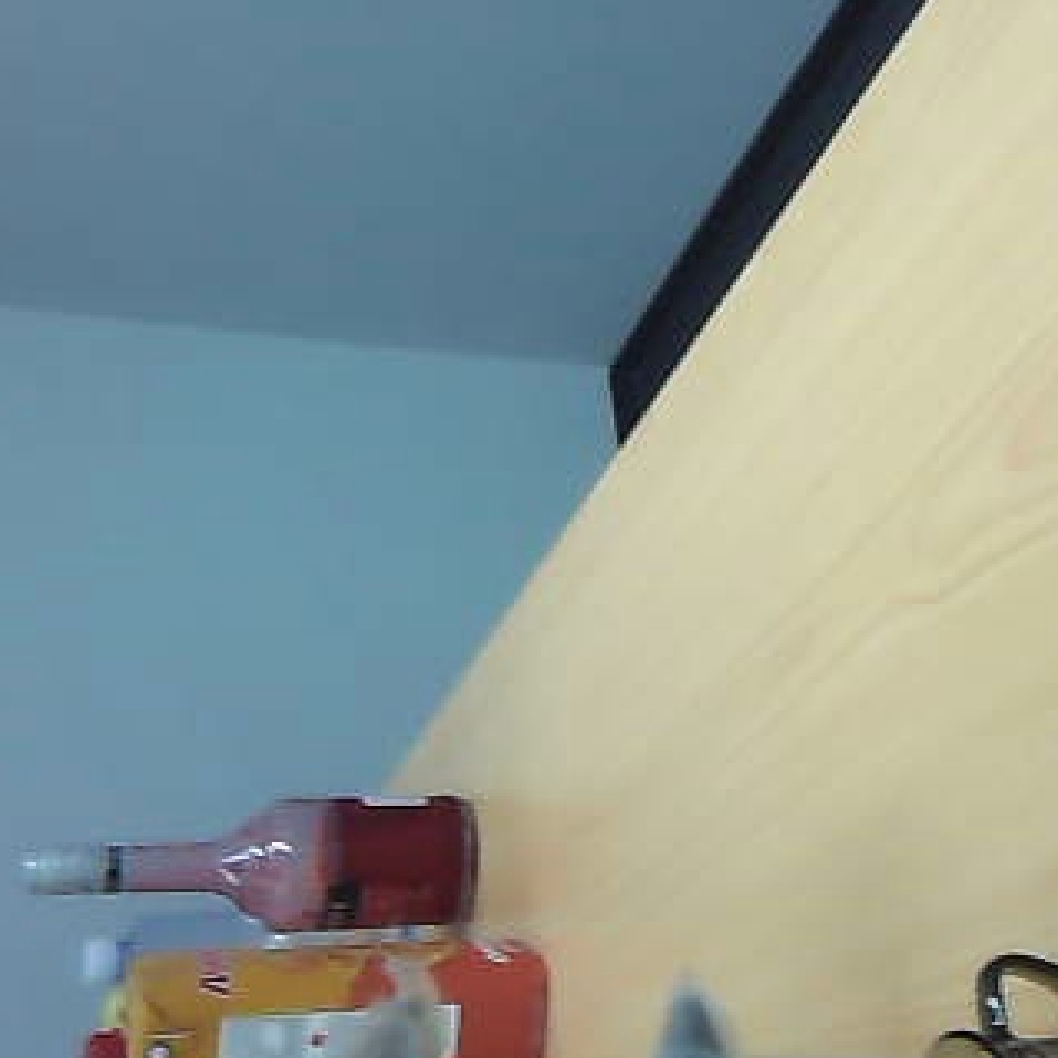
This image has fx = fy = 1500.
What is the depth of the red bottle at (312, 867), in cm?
94.8
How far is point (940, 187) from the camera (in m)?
0.567
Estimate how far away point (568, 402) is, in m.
2.796
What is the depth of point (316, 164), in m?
2.238
